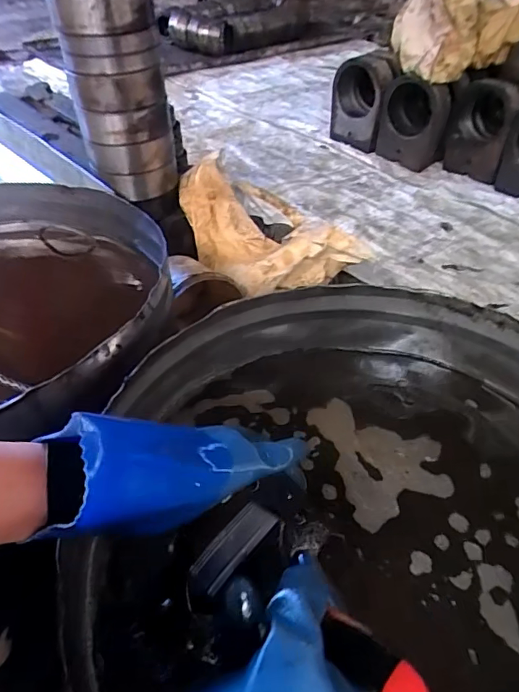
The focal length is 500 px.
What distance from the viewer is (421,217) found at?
1316mm

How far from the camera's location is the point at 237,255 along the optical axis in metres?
1.049

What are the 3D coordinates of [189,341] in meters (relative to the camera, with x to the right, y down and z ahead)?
(-0.077, -0.004, 0.548)

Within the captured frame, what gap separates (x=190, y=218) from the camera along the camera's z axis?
1.082 m

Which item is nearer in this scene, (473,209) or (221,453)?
(221,453)

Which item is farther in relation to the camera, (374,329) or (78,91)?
(78,91)

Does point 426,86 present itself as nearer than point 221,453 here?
No

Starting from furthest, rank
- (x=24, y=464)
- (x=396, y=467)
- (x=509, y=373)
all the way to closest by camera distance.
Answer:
(x=509, y=373) > (x=396, y=467) > (x=24, y=464)

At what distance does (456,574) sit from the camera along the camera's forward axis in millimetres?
454

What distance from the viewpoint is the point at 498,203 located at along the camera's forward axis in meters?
1.332

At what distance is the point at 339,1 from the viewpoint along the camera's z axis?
235.0cm

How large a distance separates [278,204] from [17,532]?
3.235ft

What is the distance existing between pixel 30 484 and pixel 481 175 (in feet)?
4.744

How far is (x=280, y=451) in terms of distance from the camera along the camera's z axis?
36.0cm

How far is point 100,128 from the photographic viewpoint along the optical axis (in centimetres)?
94.2

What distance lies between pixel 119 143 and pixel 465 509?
0.855m

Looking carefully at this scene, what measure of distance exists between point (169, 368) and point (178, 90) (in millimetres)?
1567

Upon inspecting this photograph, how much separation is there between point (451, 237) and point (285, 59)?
1056 millimetres

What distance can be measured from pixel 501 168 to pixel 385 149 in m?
0.324

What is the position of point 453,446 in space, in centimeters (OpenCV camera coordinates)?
(21.9, 11.4, 55.6)

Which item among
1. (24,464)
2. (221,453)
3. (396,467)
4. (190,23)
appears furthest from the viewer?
(190,23)

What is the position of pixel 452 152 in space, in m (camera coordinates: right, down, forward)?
(0.540, -0.539, 1.397)

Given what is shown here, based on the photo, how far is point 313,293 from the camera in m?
0.586
